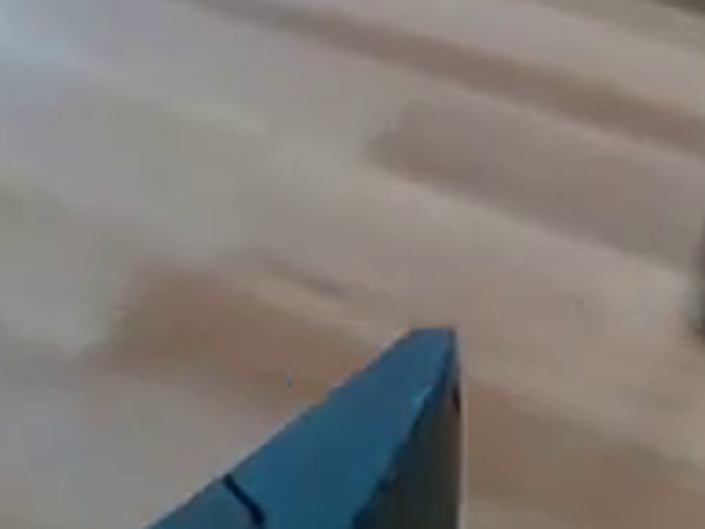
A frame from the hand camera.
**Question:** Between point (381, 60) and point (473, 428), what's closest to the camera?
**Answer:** point (473, 428)

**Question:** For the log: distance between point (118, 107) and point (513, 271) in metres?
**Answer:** 0.149 metres

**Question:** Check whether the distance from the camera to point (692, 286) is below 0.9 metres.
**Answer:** yes

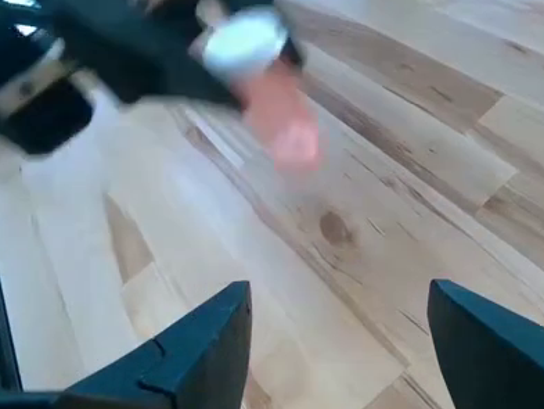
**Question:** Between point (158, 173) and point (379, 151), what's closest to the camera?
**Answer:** point (379, 151)

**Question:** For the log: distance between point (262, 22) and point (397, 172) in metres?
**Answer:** 0.167 metres

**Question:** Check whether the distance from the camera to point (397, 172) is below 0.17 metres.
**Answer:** no

